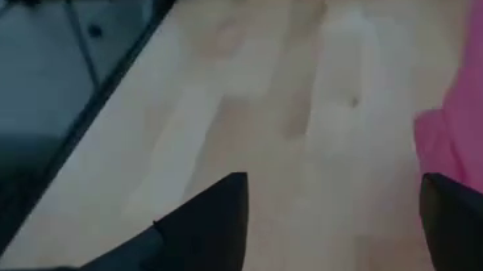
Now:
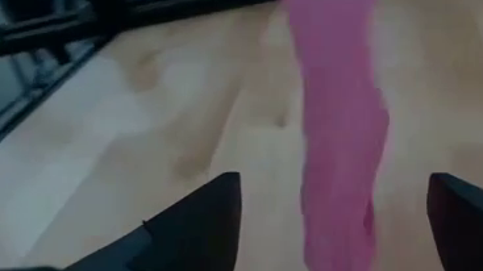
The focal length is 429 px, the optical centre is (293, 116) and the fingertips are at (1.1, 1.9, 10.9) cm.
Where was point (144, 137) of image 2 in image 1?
[247, 101]
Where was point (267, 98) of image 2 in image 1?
[339, 79]
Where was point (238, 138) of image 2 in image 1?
[324, 112]
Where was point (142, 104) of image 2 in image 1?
[236, 70]
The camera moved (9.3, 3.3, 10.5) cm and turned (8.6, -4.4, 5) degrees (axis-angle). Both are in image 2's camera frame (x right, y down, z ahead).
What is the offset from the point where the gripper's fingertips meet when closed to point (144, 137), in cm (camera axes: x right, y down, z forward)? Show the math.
In image 1: (247, 101)
Lens distortion: small
Without the rotation = (247, 101) rotated by (-8.6, 4.4, -5) degrees = (282, 168)
Shift in x = 282 - 144 = 138 px
Pixels from centre = 282 - 293 = -11 px
Depth = (focal length × move right - pixels from centre × move ahead) / shift = (429 × 9.3 - (-11) × 10.5) / 138 = (3989.7 - (-115.5)) / 138 = 4105.2 / 138 = 29.7 cm
Right of the camera = (x - centre x) × depth / focal length = (144 - 293) × 29.7 / 429 = -10.3 cm
Down from the camera = (y - centre y) × depth / focal length = (137 - 116) × 29.7 / 429 = 1.5 cm
From the fingertips = (right, down, depth) - fingertips = (-10.3, 1.5, 29.7) - (1.1, 1.9, 10.9) = (-11.4, -0.4, 18.8) cm
Would closing now pinch that exact spot? no
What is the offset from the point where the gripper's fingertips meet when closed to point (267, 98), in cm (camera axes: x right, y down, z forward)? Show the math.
In image 1: (339, 79)
Lens distortion: small
Without the rotation = (339, 79) rotated by (-8.6, 4.4, -5) degrees = (372, 138)
Shift in x = 372 - 267 = 105 px
Pixels from centre = 372 - 293 = 79 px
Depth = (focal length × move right - pixels from centre × move ahead) / shift = (429 × 9.3 - 79 × 10.5) / 105 = (3989.7 - 829.5) / 105 = 3160.2 / 105 = 30.1 cm
Right of the camera = (x - centre x) × depth / focal length = (267 - 293) × 30.1 / 429 = -1.8 cm
Down from the camera = (y - centre y) × depth / focal length = (98 - 116) × 30.1 / 429 = -1.3 cm
From the fingertips = (right, down, depth) - fingertips = (-1.8, -1.3, 30.1) - (1.1, 1.9, 10.9) = (-2.9, -3.2, 19.2) cm
Would closing now pinch that exact spot? no
